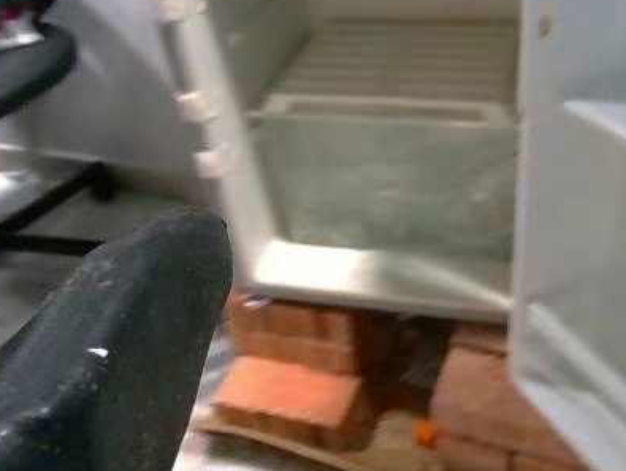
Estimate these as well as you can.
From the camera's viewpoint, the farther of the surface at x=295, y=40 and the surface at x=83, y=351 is the surface at x=295, y=40.
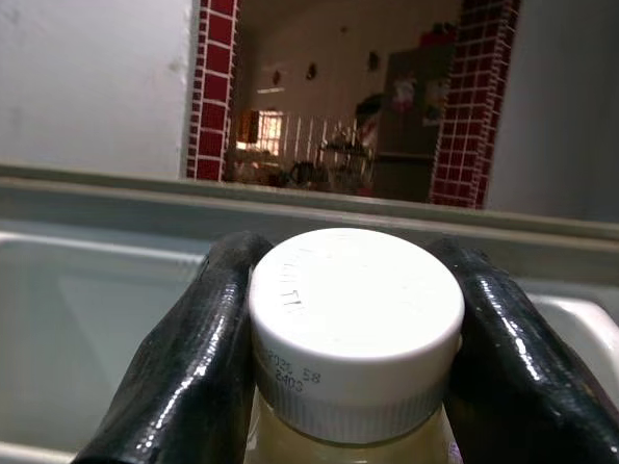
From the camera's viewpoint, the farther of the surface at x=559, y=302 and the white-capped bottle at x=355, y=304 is the surface at x=559, y=302.
